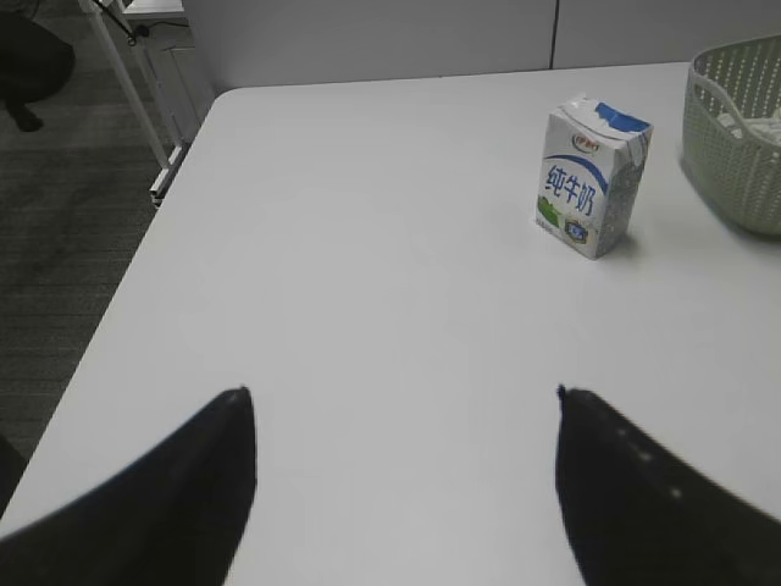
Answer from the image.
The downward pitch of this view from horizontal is 48 deg.
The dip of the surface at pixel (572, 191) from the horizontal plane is 86 deg.
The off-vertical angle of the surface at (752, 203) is 10 deg.
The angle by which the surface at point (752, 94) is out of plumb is 8 deg.
